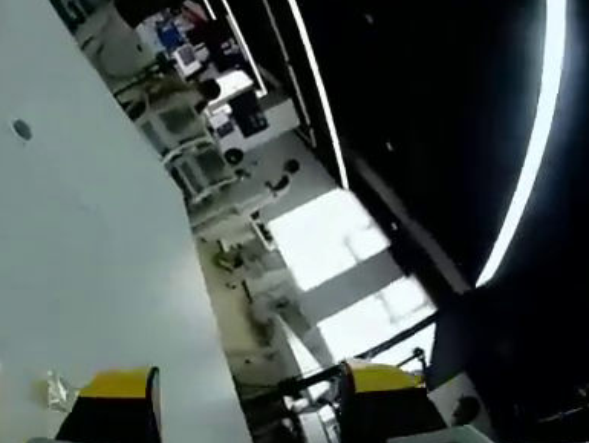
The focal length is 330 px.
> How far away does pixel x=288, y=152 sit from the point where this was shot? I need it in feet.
22.5 ft
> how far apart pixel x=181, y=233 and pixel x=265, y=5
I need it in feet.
17.8 ft
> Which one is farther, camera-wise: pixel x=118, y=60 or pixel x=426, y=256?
pixel x=426, y=256
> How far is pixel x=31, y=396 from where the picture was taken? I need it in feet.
0.6 ft
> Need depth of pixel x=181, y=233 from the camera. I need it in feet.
3.2 ft
